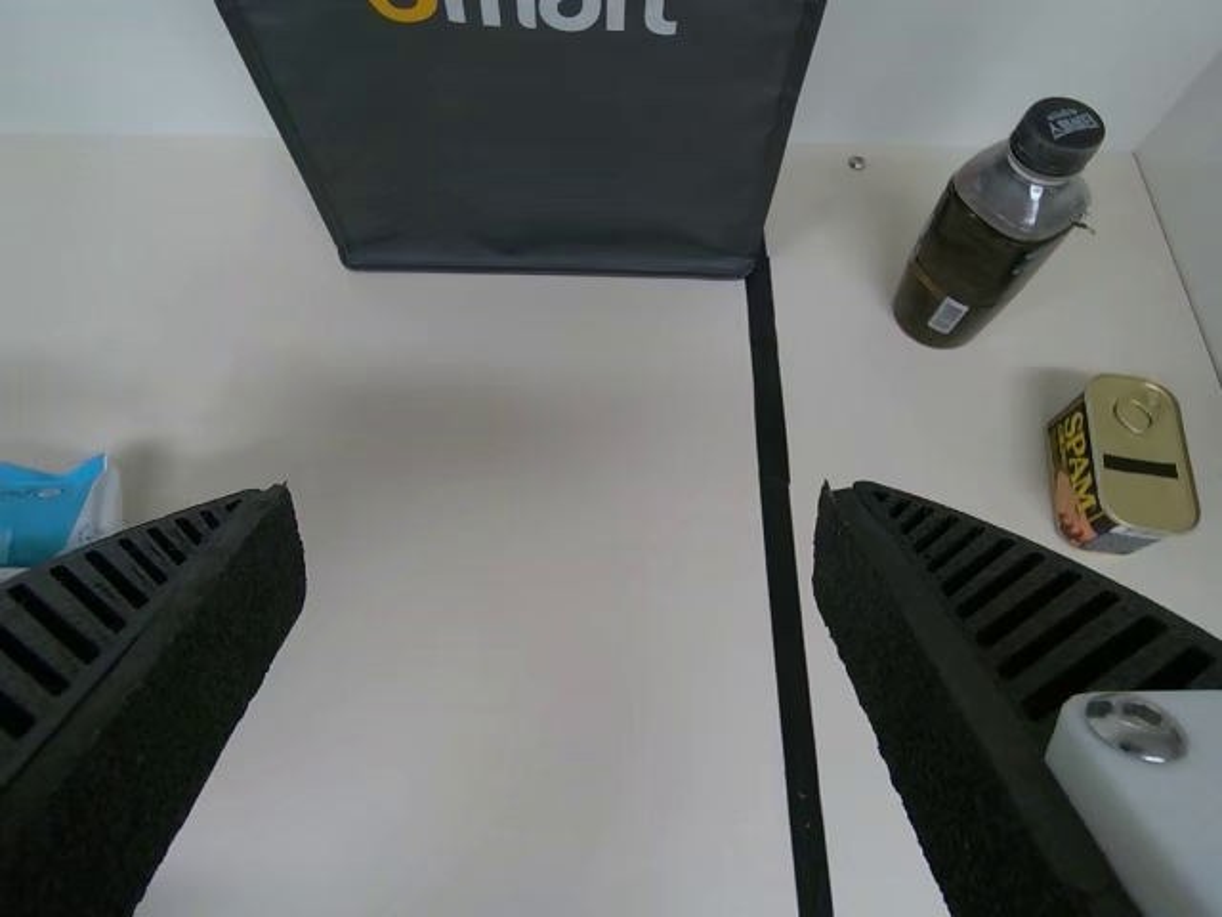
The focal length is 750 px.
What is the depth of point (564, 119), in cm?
42.6
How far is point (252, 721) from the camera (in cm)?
40.8
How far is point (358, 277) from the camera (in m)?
0.537
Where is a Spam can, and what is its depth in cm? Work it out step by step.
Position in the image: (1117, 447)
Edge pixels: (1104, 375), (1133, 550)
Size in pixels = sqrt((1133 - 1104)^2 + (550 - 375)^2) = 177 px
True size ≈ 10.7 cm
Depth = focal length * true size / size in pixels = 750 * 10.7 / 177 = 45.3 cm
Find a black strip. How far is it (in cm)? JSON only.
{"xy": [812, 877], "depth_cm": 38.0}
